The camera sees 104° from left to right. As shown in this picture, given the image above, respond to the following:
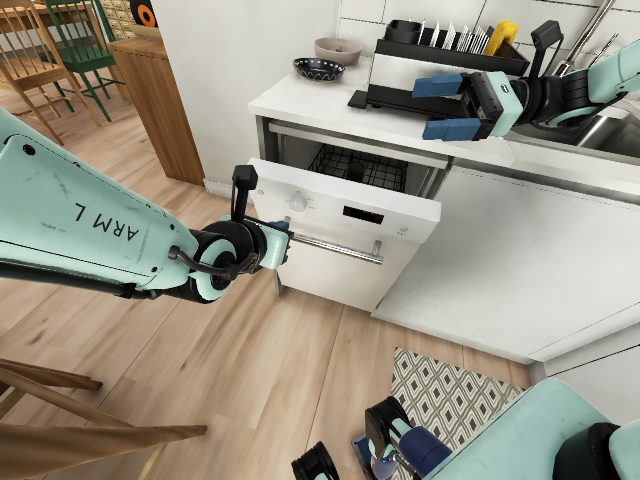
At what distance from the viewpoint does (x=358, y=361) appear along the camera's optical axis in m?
1.088

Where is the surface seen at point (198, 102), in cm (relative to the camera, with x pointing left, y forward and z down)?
(63.0, 130.5, -71.3)

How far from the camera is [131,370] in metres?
1.003

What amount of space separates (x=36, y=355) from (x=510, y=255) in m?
1.741

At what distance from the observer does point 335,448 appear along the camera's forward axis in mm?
888

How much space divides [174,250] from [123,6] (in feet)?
15.076

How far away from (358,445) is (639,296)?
0.925m

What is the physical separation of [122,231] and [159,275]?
0.147ft

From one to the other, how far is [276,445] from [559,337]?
104.3 centimetres

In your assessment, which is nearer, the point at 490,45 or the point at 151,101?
the point at 490,45

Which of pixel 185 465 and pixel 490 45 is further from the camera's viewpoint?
pixel 185 465

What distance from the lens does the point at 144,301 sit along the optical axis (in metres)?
1.198

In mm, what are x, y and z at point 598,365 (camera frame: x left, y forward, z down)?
(-870, 787, 392)

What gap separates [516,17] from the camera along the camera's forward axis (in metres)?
0.773

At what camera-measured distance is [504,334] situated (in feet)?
3.072

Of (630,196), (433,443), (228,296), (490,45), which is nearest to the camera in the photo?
(433,443)

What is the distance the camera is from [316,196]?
0.557m

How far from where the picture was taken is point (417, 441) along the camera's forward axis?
1.579ft

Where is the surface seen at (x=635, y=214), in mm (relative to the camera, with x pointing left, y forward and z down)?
(-651, 520, -53)

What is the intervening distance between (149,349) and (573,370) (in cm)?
159.5

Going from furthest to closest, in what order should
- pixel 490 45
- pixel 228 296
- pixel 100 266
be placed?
pixel 228 296, pixel 490 45, pixel 100 266

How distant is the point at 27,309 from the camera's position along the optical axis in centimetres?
113.3

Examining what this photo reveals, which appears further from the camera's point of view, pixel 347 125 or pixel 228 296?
pixel 228 296
